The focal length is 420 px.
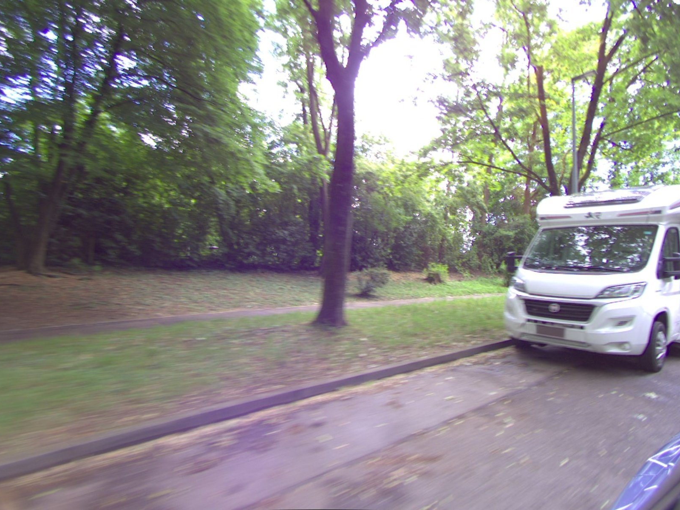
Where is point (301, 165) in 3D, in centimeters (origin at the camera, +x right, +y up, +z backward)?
(-155, 343, -1676)

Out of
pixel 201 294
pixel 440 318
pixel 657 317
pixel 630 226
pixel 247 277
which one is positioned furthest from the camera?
pixel 247 277

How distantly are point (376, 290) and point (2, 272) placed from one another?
12302 mm

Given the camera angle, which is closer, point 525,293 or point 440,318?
point 525,293

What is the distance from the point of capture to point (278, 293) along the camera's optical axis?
14518 mm

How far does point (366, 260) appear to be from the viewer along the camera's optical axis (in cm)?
2045

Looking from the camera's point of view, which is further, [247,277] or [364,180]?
[364,180]

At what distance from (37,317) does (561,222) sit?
11257 mm

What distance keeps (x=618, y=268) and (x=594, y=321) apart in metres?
0.89

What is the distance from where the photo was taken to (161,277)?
14223mm

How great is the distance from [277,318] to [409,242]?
14.2 meters

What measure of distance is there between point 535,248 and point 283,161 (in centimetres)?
1136

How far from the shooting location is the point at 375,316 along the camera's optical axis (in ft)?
29.5

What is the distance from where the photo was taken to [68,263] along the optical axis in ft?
47.1

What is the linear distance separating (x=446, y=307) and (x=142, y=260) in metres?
11.6

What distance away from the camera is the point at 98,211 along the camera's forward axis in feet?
56.3

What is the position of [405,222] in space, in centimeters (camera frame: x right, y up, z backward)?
(320, 154, -2103)

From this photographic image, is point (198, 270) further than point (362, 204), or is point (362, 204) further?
point (362, 204)

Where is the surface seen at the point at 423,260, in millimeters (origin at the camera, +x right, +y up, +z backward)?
(4643, -313, -23707)

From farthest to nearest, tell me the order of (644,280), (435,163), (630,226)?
(435,163) → (630,226) → (644,280)

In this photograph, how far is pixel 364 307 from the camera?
11730 millimetres

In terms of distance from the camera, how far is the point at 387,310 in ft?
34.3

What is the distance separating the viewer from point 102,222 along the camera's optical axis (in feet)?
54.5
